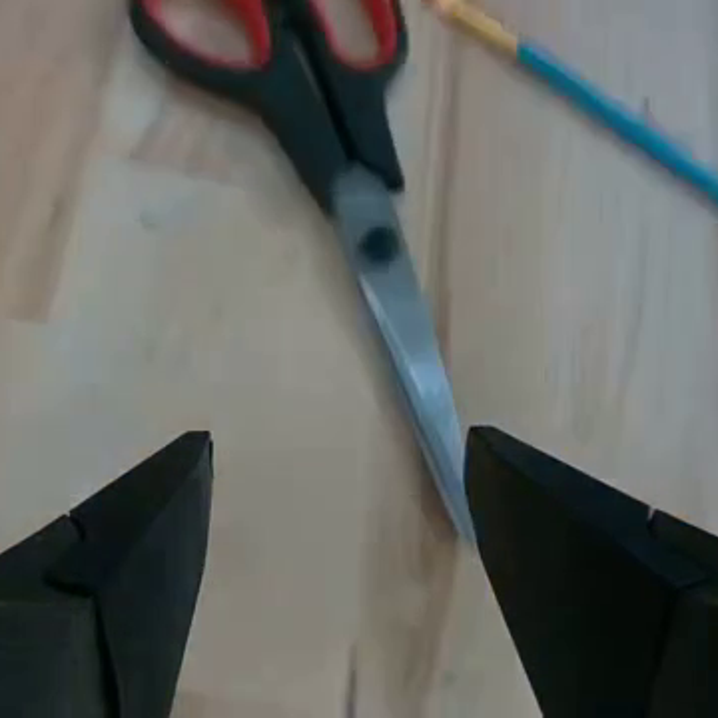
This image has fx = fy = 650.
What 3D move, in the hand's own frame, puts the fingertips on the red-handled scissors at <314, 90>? left: 0.2 inches, then up: 2.4 inches, then forward: 3.9 inches
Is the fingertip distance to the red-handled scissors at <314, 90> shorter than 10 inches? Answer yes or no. yes
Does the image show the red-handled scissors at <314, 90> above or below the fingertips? above
